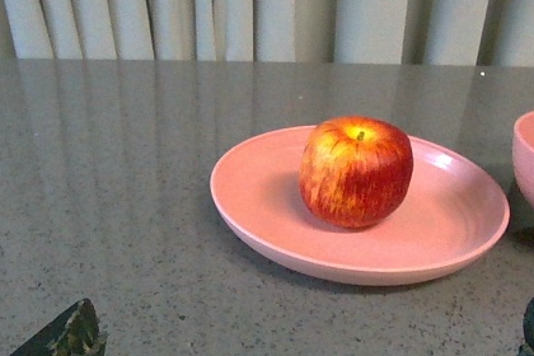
[request] What's the distance from my viewpoint to the apple in centimetres?
[reply] 29
[request] What's the distance from my viewpoint to the plate in centimetres?
[reply] 32
[request] Is the apple more than 12 centimeters in width?
[reply] No
